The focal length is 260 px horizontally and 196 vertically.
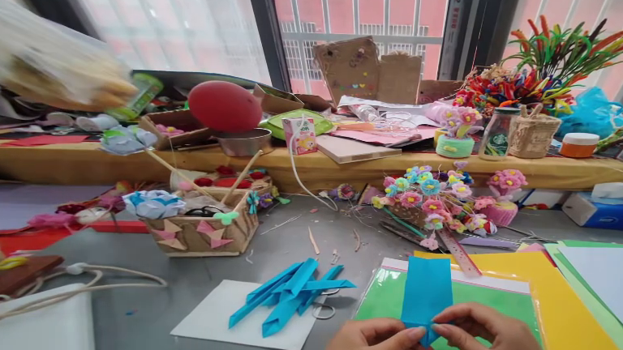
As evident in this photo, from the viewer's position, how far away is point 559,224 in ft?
1.28

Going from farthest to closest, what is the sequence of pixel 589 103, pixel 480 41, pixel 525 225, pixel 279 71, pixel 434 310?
pixel 279 71 > pixel 480 41 > pixel 589 103 > pixel 525 225 > pixel 434 310

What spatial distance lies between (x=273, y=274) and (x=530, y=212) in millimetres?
545

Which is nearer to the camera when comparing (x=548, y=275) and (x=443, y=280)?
(x=443, y=280)

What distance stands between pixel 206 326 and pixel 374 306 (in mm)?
185

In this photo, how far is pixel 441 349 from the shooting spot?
8.41 inches

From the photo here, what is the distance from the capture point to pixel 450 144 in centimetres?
44.4

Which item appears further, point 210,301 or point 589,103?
point 589,103

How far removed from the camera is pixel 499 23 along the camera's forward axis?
76.3cm

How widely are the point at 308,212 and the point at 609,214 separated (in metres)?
0.60

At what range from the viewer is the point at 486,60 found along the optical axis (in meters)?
0.81

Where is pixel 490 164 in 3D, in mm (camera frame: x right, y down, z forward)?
(344, -34, 436)

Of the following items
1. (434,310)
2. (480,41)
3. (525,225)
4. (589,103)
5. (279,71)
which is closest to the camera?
(434,310)

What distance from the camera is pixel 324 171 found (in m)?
0.55

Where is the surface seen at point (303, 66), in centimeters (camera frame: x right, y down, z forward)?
(-1.5, -56.2, 114.9)

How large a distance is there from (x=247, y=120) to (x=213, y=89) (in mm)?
76

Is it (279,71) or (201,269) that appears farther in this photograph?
(279,71)

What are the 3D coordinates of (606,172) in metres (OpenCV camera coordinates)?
(0.567, -0.016, 0.362)

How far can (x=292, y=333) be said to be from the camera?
27.6 centimetres

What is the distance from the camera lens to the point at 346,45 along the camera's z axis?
0.97 m

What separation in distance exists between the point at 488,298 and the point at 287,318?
0.25 m

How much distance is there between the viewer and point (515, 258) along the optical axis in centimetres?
30.5

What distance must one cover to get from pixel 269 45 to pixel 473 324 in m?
1.19
